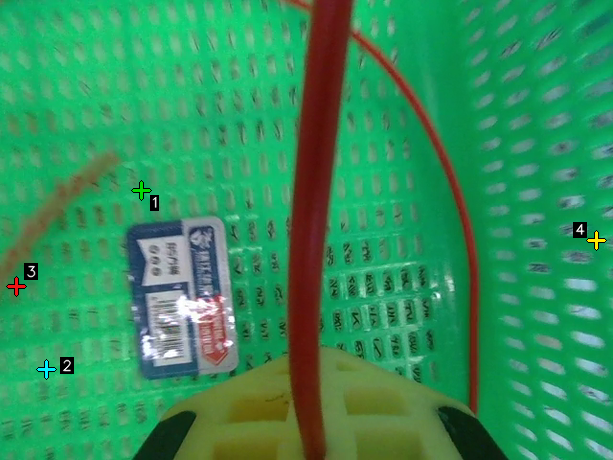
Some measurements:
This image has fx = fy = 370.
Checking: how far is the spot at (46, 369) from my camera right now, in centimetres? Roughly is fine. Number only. 13
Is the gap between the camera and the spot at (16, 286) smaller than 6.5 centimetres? no
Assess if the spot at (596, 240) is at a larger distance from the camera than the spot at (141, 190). no
